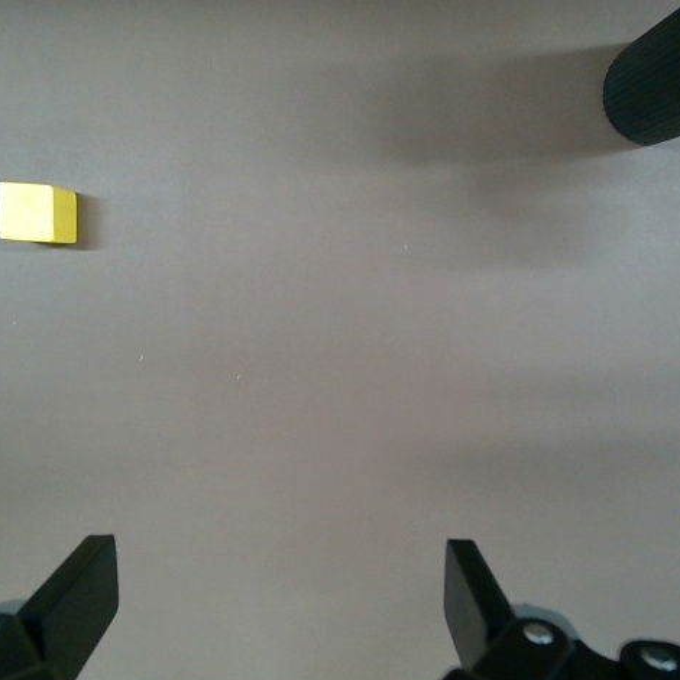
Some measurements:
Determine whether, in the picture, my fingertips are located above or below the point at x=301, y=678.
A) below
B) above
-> B
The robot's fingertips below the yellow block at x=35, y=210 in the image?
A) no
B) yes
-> B
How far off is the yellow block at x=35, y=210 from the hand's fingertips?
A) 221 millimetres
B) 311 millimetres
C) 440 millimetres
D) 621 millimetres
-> C
